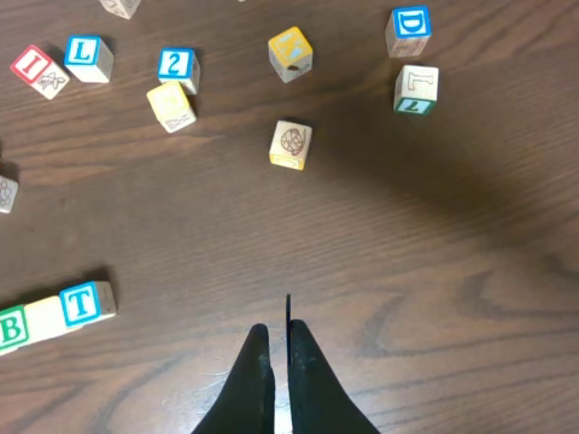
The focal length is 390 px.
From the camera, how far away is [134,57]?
376 mm

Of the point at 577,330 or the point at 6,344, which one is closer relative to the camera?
the point at 6,344

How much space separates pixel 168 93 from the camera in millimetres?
335

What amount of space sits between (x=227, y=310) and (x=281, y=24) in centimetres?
27.7

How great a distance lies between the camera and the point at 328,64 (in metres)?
0.376

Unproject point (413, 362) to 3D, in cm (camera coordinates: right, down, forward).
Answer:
(10.2, 12.0, 32.9)

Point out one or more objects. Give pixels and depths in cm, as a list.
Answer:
- wooden table [467, 241]: 34.7 cm

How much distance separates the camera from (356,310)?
33.6cm

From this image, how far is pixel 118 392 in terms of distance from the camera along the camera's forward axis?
1.061ft

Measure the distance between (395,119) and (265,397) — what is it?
0.341 metres

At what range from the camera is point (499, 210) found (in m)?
0.352

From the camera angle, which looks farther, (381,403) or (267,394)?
(381,403)

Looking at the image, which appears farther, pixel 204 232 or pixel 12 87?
pixel 12 87

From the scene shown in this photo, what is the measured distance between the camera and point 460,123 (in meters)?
0.366

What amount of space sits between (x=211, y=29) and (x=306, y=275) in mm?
256

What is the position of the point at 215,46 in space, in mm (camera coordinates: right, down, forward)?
(-73, -167, 378)

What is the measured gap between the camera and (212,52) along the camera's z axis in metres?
0.377

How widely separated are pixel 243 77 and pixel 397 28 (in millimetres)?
146
